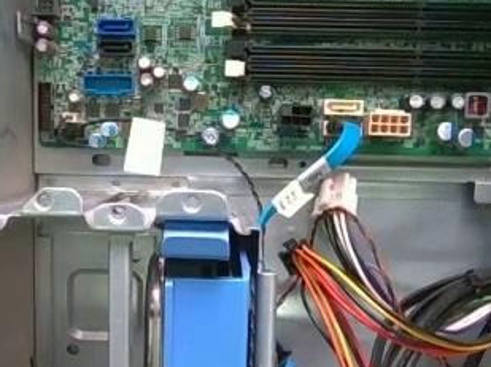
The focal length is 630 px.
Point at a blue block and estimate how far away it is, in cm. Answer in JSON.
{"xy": [205, 312], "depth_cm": 15.8}
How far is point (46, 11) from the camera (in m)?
0.280
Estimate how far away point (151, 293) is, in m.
0.164
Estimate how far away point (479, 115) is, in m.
0.281
